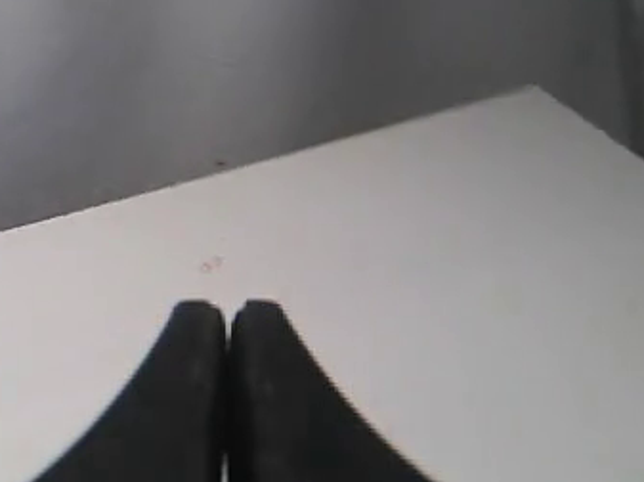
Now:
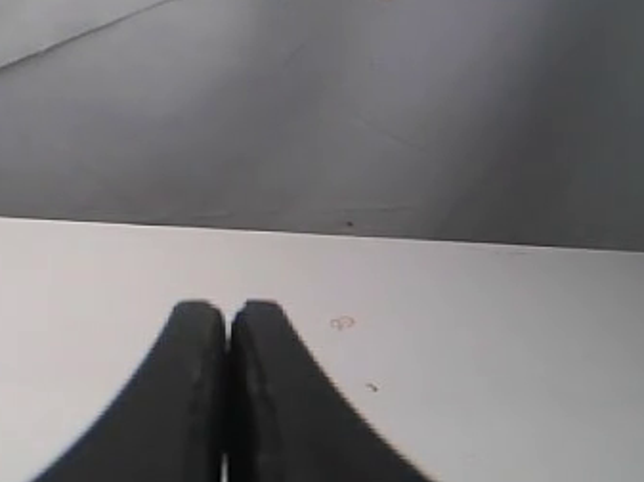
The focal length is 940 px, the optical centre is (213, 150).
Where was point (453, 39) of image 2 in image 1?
out of view
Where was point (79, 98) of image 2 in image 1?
out of view
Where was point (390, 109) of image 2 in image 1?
[217, 39]
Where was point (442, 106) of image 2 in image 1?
[264, 19]
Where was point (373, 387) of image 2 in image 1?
hidden
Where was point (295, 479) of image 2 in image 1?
on the gripper
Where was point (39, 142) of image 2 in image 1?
out of view
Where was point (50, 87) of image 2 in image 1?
out of view
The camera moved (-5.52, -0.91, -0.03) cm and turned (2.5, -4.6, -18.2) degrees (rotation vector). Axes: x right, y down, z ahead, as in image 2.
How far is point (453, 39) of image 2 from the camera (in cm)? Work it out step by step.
Match in image 1: out of view, so can't triangulate
Depth ≈ 70.2 cm
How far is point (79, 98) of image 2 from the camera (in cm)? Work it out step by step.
Match in image 1: out of view, so can't triangulate
Depth ≈ 71.9 cm
